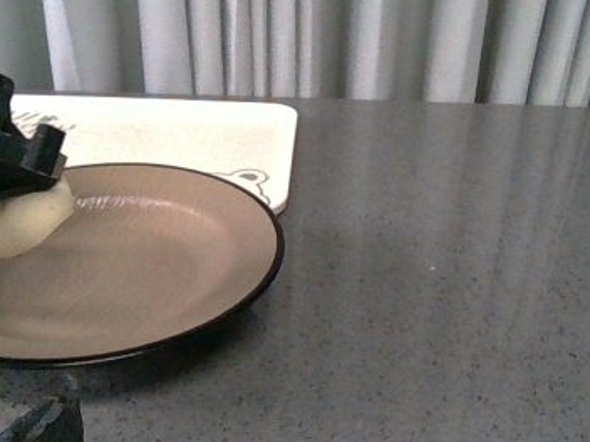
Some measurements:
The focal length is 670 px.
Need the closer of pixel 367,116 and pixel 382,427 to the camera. Pixel 382,427
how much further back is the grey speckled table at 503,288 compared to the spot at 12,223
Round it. 9 centimeters
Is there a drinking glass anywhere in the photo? No, there isn't one.
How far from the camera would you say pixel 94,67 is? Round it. 81 centimeters
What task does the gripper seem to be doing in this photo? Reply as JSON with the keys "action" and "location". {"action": "picking up or placing a pale, rounded item", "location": "at a dark-rimmed plate"}
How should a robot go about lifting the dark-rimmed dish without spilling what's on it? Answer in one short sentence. Grip it firmly by the rim and keep it level while lifting slowly.
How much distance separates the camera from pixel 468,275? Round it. 46 centimeters
